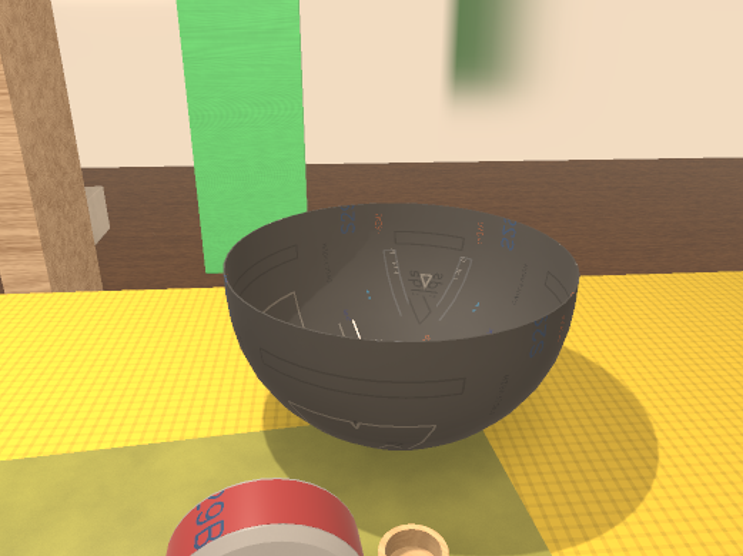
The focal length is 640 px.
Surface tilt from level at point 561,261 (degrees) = 88
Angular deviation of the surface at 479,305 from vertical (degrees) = 31
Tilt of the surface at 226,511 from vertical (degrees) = 71
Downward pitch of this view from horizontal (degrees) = 24
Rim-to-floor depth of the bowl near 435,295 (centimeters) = 10.5
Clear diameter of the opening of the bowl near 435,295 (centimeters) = 23.0
